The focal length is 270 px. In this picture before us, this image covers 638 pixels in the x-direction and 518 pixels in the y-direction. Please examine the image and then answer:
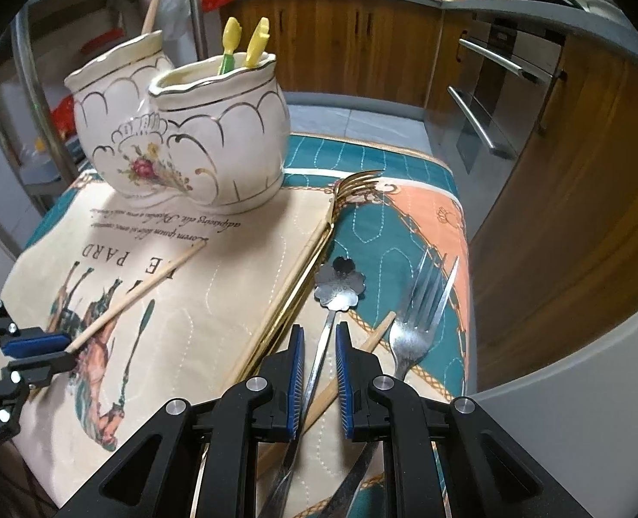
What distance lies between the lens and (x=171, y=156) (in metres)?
0.13

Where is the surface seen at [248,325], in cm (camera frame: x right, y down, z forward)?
(-3.7, 3.4, 13.2)

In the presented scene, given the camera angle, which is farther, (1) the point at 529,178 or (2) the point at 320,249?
(1) the point at 529,178

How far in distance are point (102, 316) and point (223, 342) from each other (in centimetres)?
8.9

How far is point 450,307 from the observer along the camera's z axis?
13.6cm

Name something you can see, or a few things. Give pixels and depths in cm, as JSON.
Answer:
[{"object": "ceramic holder", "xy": [183, 139], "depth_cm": 12.0}, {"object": "silver fork", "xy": [420, 316], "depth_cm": 13.3}, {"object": "gold fork", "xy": [321, 242], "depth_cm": 16.3}, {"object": "flower-shaped spoon", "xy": [340, 281], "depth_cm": 14.7}]

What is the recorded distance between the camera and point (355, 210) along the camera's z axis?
0.592 feet

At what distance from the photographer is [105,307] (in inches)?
5.20

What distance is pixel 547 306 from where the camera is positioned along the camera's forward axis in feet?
0.99

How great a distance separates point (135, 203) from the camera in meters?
0.18

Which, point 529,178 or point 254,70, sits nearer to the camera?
point 254,70

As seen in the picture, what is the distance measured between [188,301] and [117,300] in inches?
2.21

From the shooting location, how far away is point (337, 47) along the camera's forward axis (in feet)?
3.62

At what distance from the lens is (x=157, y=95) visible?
10.3 cm

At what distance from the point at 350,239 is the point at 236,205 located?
80 millimetres

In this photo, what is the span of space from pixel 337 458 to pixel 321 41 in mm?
1611

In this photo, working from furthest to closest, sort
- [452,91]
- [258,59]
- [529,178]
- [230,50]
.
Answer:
1. [452,91]
2. [529,178]
3. [230,50]
4. [258,59]

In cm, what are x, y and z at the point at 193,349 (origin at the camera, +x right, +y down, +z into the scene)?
(-6.6, 4.7, 12.3)
